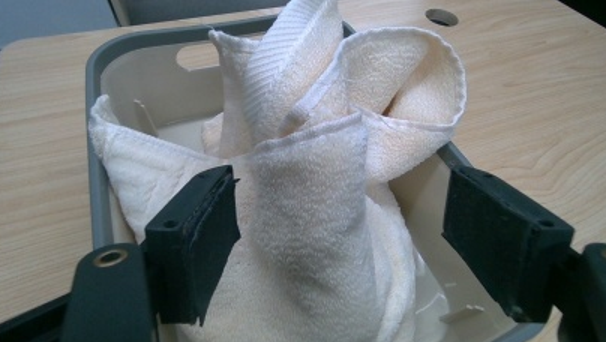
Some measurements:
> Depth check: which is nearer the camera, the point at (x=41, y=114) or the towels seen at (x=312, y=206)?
the towels seen at (x=312, y=206)
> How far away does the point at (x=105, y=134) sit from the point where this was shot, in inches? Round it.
~7 inches
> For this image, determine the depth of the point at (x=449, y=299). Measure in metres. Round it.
~0.22 metres
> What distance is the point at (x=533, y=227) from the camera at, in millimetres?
~67 millimetres
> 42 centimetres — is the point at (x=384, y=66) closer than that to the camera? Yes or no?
yes
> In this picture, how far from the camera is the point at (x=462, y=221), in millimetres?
~90 millimetres
